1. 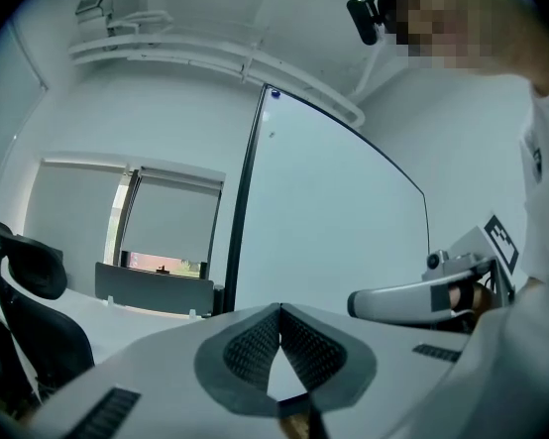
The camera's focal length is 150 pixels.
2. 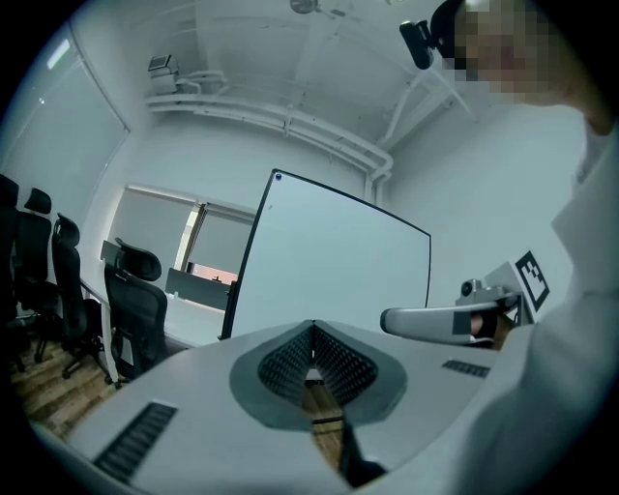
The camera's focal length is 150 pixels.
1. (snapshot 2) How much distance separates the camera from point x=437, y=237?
approximately 42.1 inches
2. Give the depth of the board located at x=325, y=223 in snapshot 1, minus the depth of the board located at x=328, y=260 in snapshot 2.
-12.1 inches
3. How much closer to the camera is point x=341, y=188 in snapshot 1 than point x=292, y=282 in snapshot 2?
8.3 inches
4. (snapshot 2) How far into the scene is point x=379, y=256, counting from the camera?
approximately 29.4 inches
